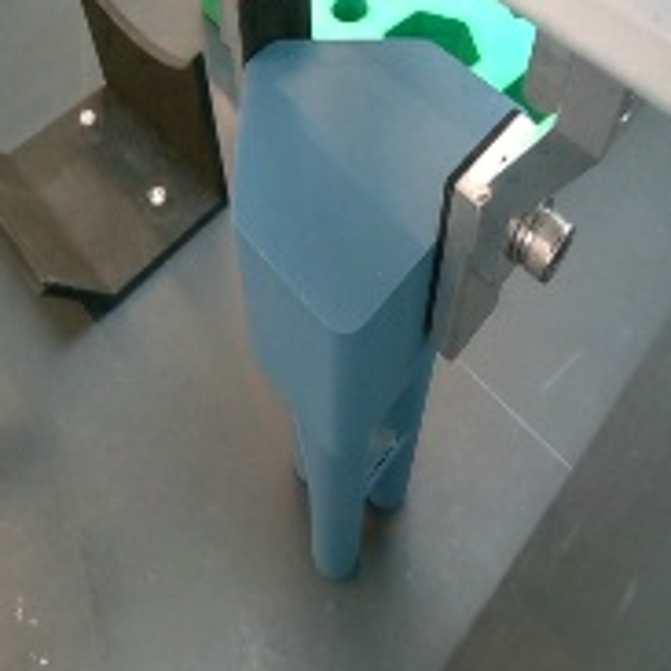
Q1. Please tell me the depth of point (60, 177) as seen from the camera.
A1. 332 mm

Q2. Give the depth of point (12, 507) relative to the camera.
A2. 250 mm

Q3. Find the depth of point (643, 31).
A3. 65 mm

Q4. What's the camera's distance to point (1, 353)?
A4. 286 mm

